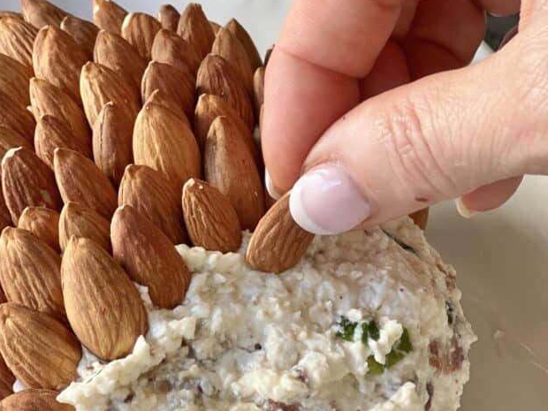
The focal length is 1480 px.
So how far away from us is the whole almond at pixel <101, 300> in this picture, in cm? A rough figure will do. Tell me briefly. Looks like 25 cm.
Depth of the spot at <203, 86> from the viewer, in cm? A rough figure will do. Tell me briefly. Around 29 cm.
Depth to the spot at <110, 142>, please. Give it in cm. A rough figure will do. Tell me briefly. About 27 cm from the camera.
Need depth of the spot at <200, 207> from the camera. Give it in cm. A rough figure will do. Tell me briefly. It's about 26 cm away.
What is the Euclidean distance between the whole almond at pixel <101, 300> and the spot at <203, 86>, in cm? A rough figure will do. Tell me briefly. 5 cm or so.
What's the depth of the spot at <40, 284> in this frame, in cm? A rough figure will do. Tell me briefly. Estimated at 26 cm.
